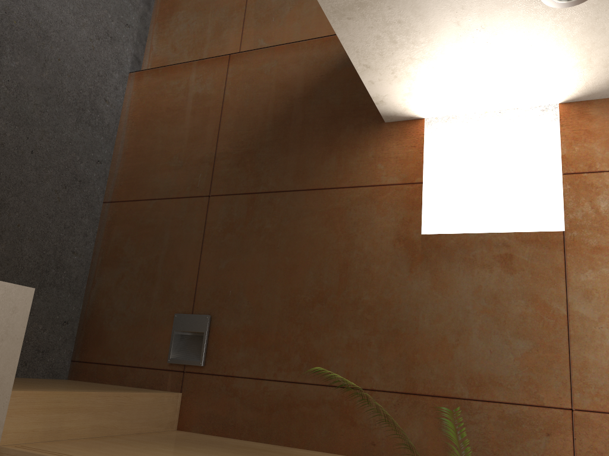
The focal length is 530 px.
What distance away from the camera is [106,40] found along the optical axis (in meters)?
3.39

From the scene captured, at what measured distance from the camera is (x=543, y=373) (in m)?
2.10

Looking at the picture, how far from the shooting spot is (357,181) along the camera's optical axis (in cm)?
266

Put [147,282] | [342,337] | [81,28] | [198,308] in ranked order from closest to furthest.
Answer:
[342,337], [198,308], [147,282], [81,28]

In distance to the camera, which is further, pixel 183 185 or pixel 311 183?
pixel 183 185

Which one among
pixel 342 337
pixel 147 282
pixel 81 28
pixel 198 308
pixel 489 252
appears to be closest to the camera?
pixel 489 252

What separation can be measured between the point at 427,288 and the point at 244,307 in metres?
0.94

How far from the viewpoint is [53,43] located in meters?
3.00

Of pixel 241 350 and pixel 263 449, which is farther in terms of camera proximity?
pixel 241 350

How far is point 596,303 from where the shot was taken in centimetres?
209

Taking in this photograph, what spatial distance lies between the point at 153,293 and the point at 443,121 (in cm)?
181

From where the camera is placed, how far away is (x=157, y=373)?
2801 mm

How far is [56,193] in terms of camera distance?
2.99 meters

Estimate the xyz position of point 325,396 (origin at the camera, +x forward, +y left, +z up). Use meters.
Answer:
(2.41, -0.10, -0.77)

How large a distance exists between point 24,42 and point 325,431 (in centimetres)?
254

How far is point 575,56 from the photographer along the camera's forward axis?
2042mm

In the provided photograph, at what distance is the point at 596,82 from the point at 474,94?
48cm

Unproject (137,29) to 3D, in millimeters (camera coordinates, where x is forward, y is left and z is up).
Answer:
(3655, 1160, 1375)

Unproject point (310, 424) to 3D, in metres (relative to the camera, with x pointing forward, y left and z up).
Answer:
(2.40, -0.03, -0.90)

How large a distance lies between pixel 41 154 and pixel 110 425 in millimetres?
1544

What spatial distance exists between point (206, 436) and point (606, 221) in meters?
2.03

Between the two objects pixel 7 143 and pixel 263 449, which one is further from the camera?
pixel 7 143

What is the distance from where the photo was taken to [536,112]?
2471 millimetres
